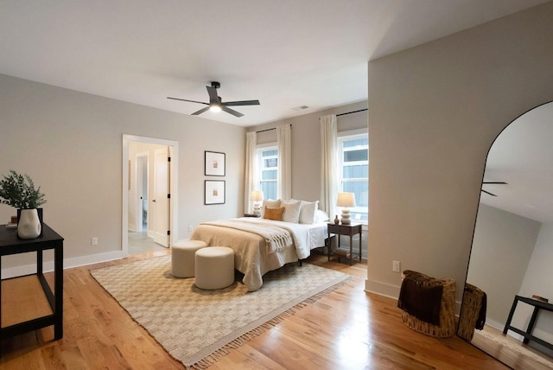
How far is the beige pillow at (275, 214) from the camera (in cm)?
468.0
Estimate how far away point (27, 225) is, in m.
2.098
